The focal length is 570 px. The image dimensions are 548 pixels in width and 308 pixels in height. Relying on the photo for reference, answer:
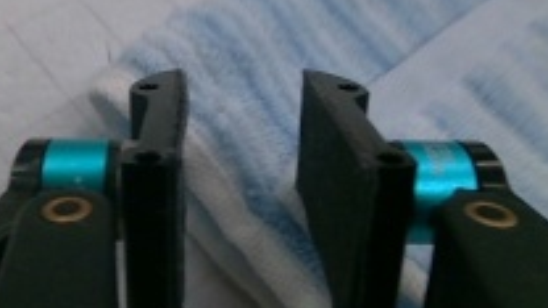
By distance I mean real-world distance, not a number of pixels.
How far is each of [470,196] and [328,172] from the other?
0.068 feet

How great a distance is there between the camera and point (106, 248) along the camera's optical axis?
0.207ft

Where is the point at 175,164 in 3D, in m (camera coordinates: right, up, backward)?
(-0.013, -0.001, -0.074)

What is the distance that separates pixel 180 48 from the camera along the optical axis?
0.13m

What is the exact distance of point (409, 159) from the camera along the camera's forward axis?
8.0 cm

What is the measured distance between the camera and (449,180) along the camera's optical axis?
0.275 ft

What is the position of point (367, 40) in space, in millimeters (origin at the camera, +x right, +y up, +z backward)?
(26, 32, -165)

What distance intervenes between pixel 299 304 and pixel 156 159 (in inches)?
1.74

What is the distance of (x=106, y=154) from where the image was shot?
0.265ft

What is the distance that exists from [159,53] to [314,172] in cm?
4.7

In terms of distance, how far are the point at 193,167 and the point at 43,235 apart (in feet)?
0.15

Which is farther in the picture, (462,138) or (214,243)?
(462,138)

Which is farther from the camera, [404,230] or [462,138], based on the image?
[462,138]

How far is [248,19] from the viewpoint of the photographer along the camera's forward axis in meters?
0.15

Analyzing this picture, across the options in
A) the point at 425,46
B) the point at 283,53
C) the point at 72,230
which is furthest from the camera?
the point at 425,46

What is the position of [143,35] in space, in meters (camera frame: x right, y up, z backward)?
(-0.031, 0.029, -0.134)

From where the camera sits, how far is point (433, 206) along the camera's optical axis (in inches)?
3.25

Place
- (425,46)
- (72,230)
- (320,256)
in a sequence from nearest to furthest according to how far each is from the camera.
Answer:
(72,230), (320,256), (425,46)

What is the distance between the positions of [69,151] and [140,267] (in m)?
0.02

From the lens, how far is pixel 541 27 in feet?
0.64

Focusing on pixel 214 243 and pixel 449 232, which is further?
pixel 214 243

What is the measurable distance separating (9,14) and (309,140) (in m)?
0.08

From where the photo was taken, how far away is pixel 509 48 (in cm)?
18.5
